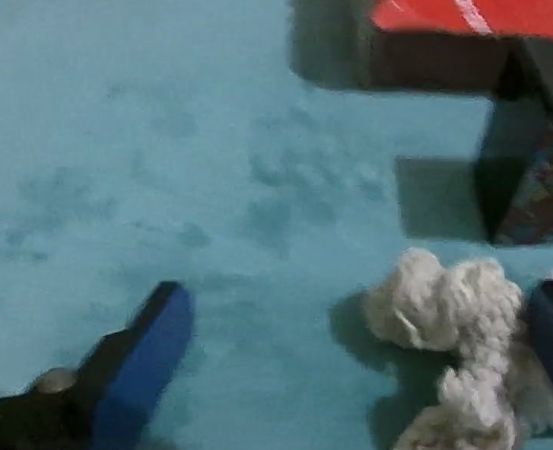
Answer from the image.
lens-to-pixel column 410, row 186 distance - 18 cm
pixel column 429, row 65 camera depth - 20 cm
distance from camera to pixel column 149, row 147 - 20 cm
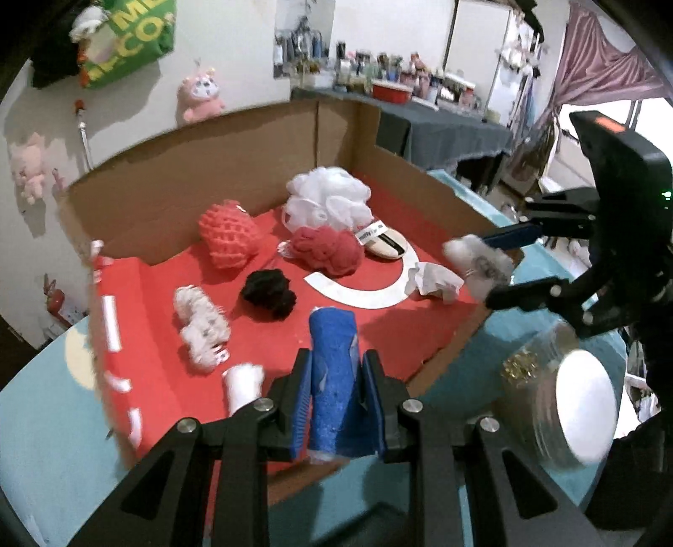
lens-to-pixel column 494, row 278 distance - 15 cm
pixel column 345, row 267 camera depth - 24 cm
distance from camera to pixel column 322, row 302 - 23 cm
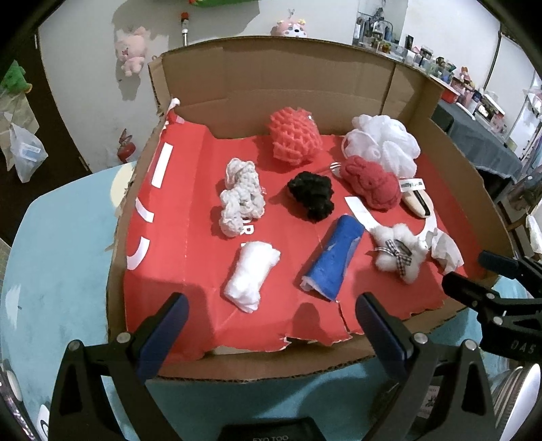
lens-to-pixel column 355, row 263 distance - 17 cm
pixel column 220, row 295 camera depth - 15 cm
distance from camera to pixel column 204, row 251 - 17 cm
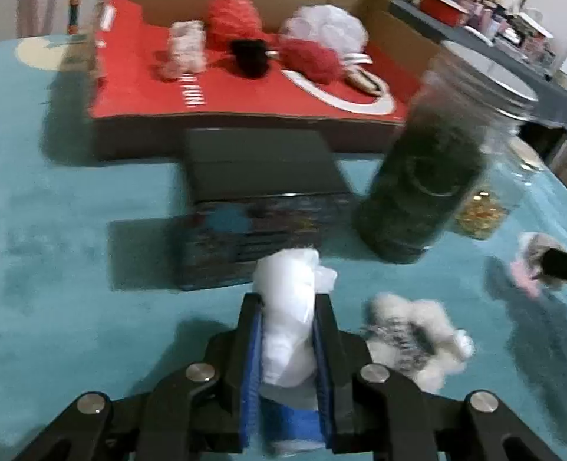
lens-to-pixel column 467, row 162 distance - 16 cm
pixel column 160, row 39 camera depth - 34 cm
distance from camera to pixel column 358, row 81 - 36 cm
